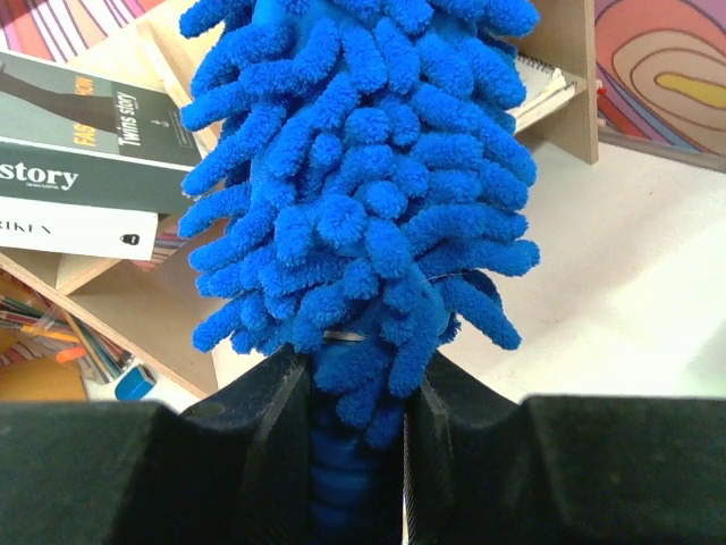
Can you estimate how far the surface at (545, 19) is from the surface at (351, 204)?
about 0.518 m
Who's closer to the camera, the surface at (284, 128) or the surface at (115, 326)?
the surface at (284, 128)
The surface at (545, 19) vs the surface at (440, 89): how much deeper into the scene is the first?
about 0.391 m
